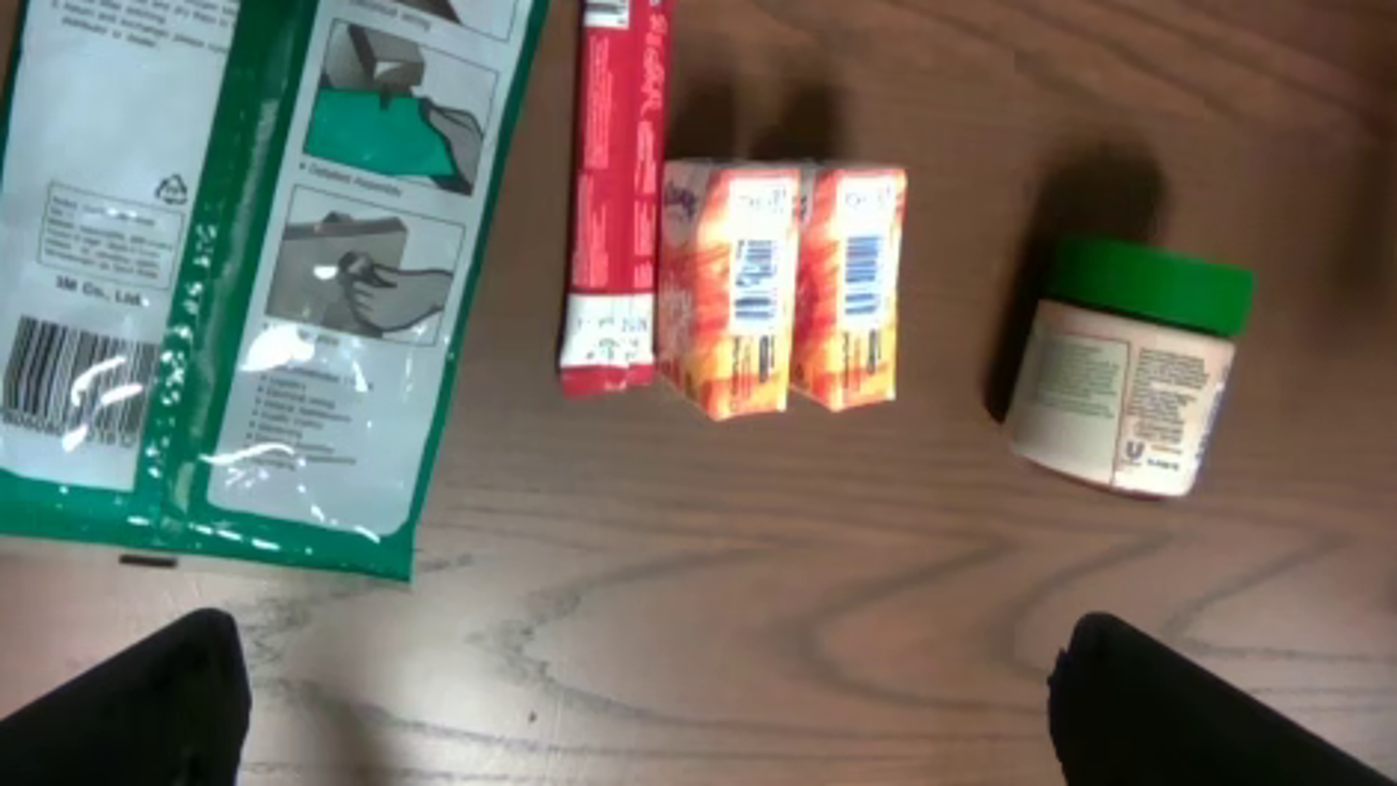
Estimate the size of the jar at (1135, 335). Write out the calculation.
Physical size ≈ 8.0 cm
Edges: (1091, 481), (1160, 254)
Size in pixels = √((1160 - 1091)² + (481 - 254)²) = 237 px
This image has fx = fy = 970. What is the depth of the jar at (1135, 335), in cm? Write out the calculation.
Depth = focal length · physical size / size in pixels = 970 · 8.0 / 237 = 32.7 cm
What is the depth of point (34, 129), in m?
0.253
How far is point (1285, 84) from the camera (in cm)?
39.1
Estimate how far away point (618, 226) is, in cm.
30.8
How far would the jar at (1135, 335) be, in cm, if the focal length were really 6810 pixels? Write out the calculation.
Depth = focal length · physical size / size in pixels = 6810 · 8.0 / 237 = 229.9 cm
